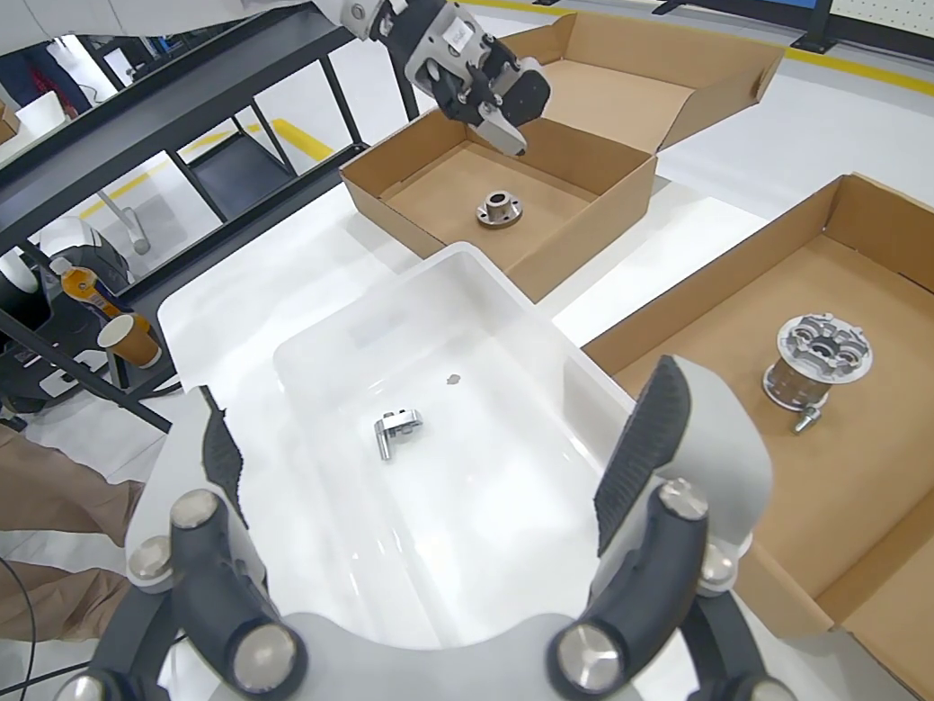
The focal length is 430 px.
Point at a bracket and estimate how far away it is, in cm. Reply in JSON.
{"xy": [398, 431], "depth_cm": 38.6}
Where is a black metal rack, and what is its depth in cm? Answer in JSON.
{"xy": [140, 134], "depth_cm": 71.4}
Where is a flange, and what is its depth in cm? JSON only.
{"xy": [499, 211], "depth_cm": 50.5}
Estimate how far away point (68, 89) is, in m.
2.402
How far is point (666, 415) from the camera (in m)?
0.085
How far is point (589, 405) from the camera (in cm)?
31.0
